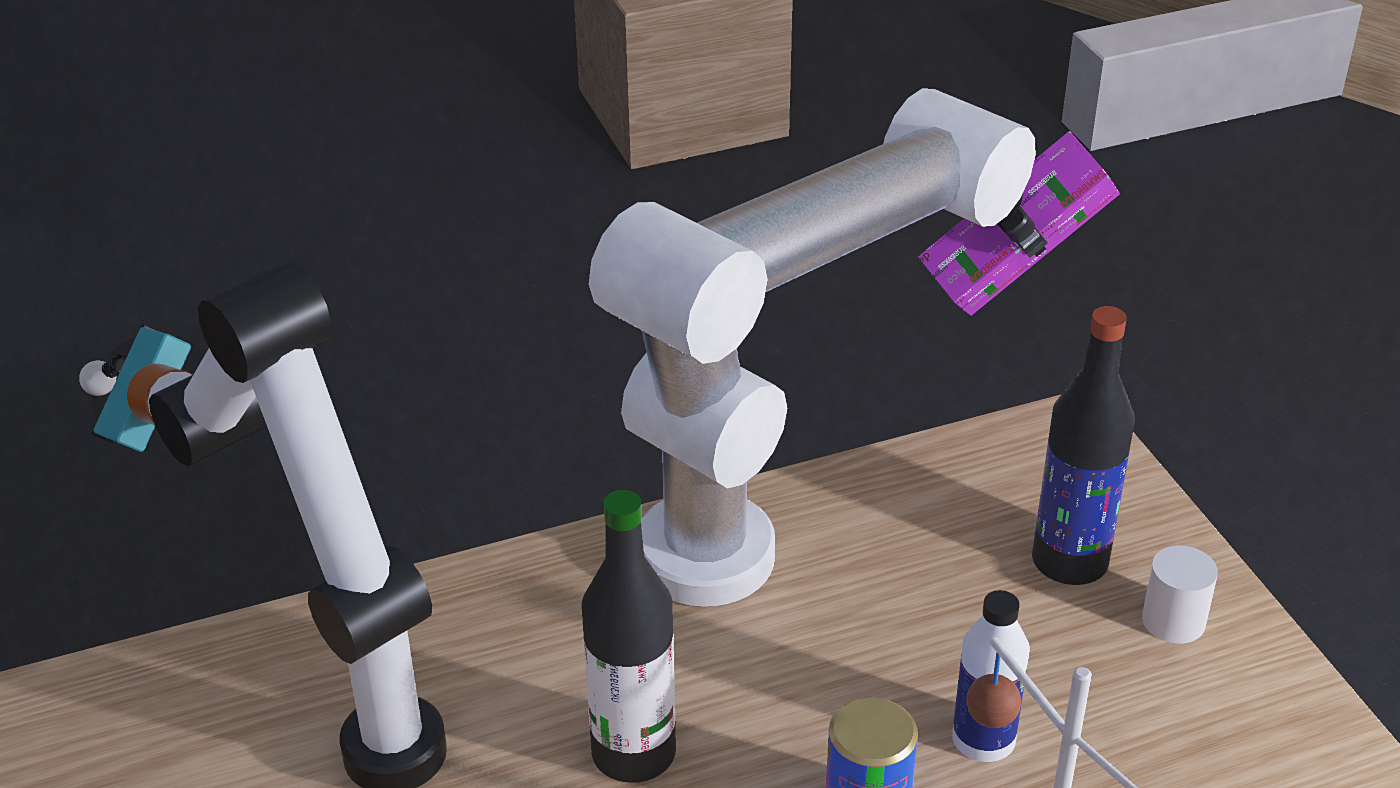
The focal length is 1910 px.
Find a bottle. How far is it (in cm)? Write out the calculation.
Location: (629, 653)
Edges: (584, 637), (672, 635)
Apparent size = √((672 − 584)² + (637 − 635)²) = 88 px
Physical size ≈ 7.3 cm
Distance from the camera = focal length × physical size ÷ apparent size = 1910 × 7.3 ÷ 88 = 158.4 cm
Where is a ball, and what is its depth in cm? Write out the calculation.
Location: (993, 701)
Edges: (967, 701), (1020, 701)
Apparent size = 1020 − 967 = 53 px
Physical size ≈ 4.1 cm
Distance from the camera = focal length × physical size ÷ apparent size = 1910 × 4.1 ÷ 53 = 147.8 cm
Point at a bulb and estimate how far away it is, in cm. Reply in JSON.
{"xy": [100, 376], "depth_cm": 186.5}
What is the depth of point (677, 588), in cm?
183.4
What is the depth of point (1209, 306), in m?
3.42
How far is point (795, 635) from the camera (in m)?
1.82
